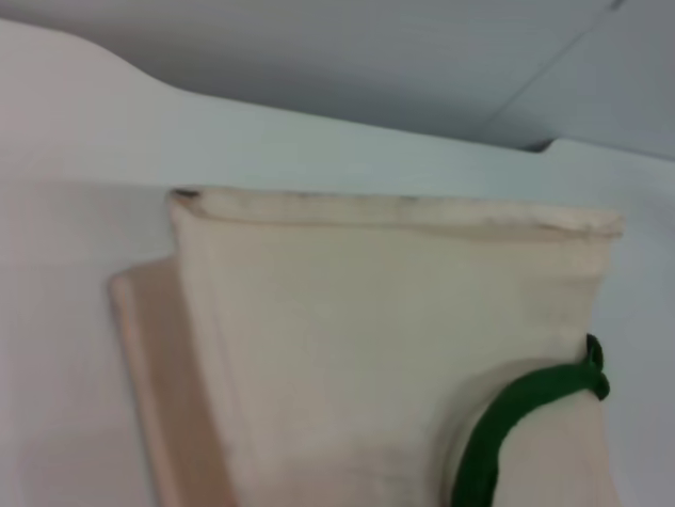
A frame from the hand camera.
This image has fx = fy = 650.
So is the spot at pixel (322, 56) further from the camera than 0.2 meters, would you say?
Yes.

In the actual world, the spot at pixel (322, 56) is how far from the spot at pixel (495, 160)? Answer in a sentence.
Taking depth into account, the spot at pixel (322, 56) and the spot at pixel (495, 160) are 15.9 centimeters apart.

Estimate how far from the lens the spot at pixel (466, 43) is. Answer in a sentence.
The spot at pixel (466, 43) sits 40.6 centimeters from the camera.

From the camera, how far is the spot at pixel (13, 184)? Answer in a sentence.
From where the picture was taken, the spot at pixel (13, 184) is about 25.7 centimeters away.

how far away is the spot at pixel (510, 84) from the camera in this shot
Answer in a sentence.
The z-distance from the camera to the spot at pixel (510, 84) is 46.0 centimeters.

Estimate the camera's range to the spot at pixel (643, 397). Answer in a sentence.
The depth of the spot at pixel (643, 397) is 42.0 centimeters.

